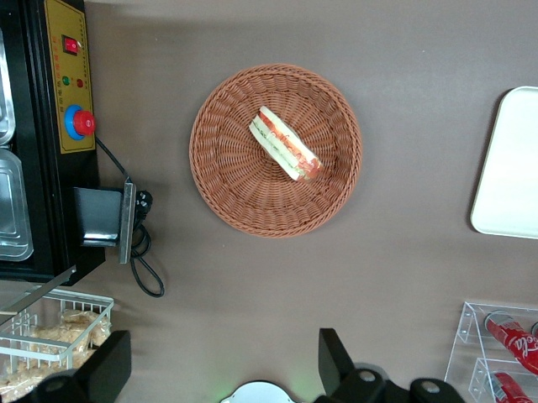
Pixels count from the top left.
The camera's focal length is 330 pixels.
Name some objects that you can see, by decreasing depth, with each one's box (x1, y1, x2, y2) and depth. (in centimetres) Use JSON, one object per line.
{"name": "clear plastic container", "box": [445, 302, 538, 403], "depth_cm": 68.9}
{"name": "packaged bread", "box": [61, 310, 111, 347], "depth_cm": 67.6}
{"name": "packaged bread", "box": [17, 348, 96, 373], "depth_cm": 66.6}
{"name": "packaged bread", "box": [28, 323, 89, 354], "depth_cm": 64.4}
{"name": "round wicker basket", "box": [189, 64, 361, 238], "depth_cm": 60.8}
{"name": "white tray", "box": [471, 86, 538, 238], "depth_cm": 60.5}
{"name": "red soda can", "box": [484, 311, 538, 374], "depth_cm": 57.5}
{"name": "clear plastic container", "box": [0, 149, 33, 261], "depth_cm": 56.1}
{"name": "white wire basket", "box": [0, 290, 113, 374], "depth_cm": 54.6}
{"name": "red emergency stop button", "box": [73, 110, 96, 136], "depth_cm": 53.9}
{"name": "packaged bread", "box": [249, 106, 323, 181], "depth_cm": 51.4}
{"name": "black machine", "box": [0, 0, 105, 284], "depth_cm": 49.0}

